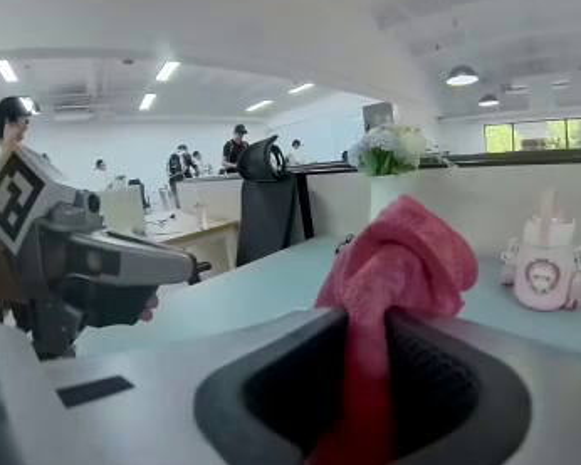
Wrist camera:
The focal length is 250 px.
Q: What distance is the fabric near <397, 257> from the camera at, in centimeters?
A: 10.5 cm
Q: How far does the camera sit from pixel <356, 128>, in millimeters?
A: 5038 mm
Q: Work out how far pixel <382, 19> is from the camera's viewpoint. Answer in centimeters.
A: 323.2 cm
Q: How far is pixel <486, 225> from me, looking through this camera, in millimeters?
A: 505 mm
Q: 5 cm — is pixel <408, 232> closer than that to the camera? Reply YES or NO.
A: NO
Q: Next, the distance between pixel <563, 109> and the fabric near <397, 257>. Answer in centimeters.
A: 642.0 cm
